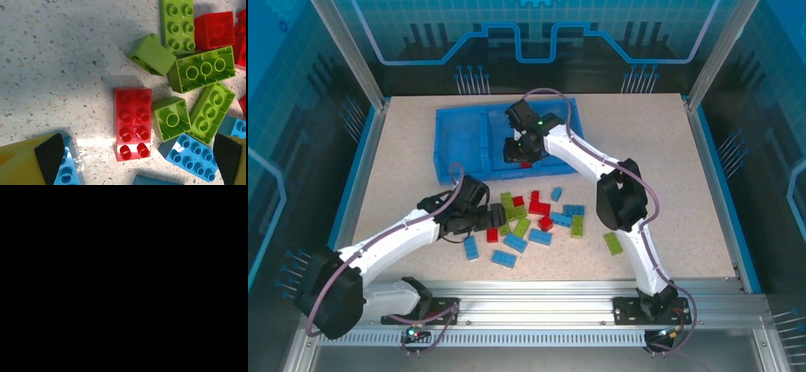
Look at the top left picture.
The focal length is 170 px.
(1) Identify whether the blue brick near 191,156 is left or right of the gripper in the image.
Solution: right
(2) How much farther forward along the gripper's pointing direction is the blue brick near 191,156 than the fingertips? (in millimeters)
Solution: 48 mm
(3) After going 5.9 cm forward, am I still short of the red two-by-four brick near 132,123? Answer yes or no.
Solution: no
